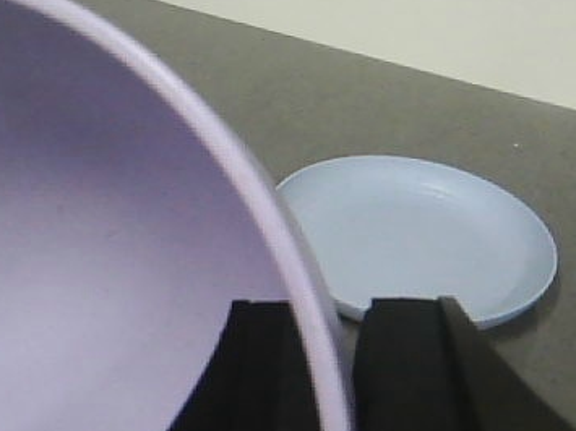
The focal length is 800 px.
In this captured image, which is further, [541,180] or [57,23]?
[541,180]

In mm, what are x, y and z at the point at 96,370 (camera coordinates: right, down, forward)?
(-35, 28, 155)

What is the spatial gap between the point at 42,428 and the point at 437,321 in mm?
84

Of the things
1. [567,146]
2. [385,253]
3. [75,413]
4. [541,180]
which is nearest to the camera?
[75,413]

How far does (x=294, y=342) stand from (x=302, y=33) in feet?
3.232

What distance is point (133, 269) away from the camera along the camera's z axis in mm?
149

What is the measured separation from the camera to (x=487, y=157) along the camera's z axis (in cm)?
79.3

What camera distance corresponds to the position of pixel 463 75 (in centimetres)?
97.7

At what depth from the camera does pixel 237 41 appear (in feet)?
3.356

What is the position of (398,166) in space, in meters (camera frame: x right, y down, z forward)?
(0.095, -0.042, 0.684)

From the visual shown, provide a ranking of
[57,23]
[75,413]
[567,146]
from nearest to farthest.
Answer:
[57,23] → [75,413] → [567,146]

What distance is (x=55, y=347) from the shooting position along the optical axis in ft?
0.513

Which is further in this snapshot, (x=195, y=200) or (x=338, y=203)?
(x=338, y=203)

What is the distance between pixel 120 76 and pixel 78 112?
0.050 ft

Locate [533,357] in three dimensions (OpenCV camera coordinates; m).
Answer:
(0.165, 0.095, 0.539)

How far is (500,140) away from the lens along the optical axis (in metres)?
0.835

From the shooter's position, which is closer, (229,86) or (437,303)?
(437,303)

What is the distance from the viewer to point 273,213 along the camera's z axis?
0.096 metres

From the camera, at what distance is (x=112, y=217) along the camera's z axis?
0.146 metres

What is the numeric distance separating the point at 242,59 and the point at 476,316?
20.77 inches

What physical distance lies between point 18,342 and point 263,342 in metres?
0.072

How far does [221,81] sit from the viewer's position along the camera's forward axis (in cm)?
90.1

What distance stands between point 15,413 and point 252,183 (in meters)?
0.087
